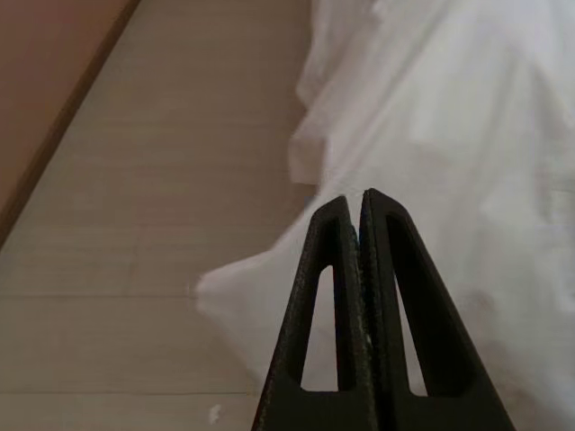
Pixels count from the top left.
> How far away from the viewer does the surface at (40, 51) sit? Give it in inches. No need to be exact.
53 in
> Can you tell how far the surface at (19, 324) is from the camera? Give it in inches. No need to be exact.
39 in
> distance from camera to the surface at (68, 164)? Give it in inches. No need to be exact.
55 in
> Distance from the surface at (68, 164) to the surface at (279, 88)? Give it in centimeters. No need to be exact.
63 cm
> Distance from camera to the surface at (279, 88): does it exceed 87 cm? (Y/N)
Y
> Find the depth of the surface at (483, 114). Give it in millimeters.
478 mm
